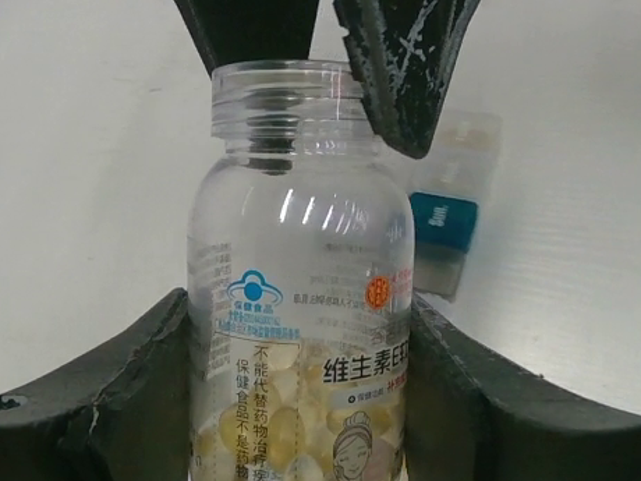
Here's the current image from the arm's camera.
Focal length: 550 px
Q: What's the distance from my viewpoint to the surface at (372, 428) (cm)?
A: 11.0 cm
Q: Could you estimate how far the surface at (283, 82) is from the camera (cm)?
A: 10.1 cm
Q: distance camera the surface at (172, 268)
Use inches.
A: 14.2 in
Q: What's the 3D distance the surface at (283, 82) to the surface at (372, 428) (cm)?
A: 7.0 cm
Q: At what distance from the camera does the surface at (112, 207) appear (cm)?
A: 39.9 cm
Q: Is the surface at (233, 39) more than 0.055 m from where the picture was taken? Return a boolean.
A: true
